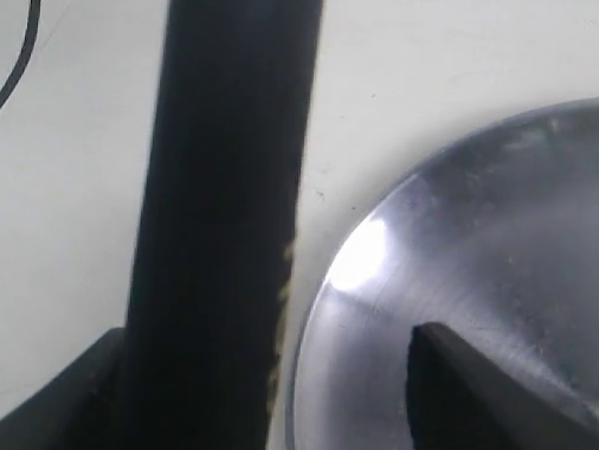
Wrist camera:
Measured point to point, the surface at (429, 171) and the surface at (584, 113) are 6.0cm apart.
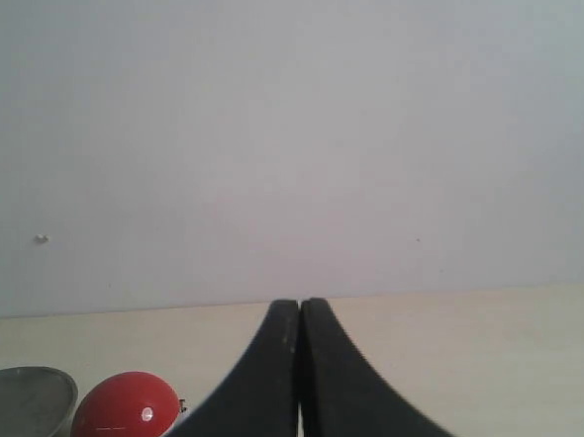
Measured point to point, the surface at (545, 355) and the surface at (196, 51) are 54.5cm apart.
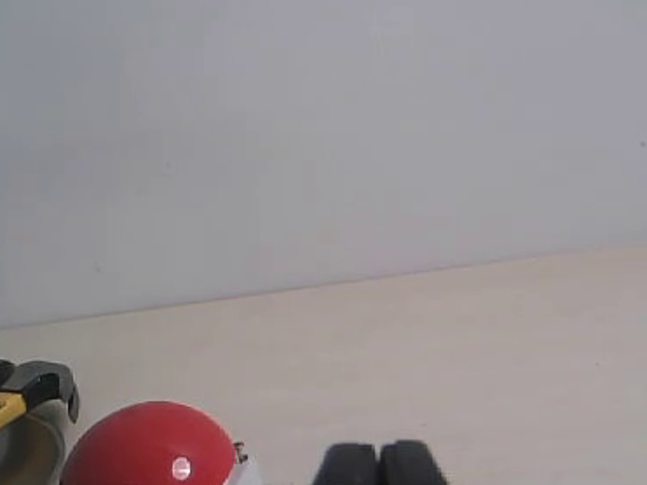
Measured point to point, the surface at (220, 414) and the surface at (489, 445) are 18.8cm apart.
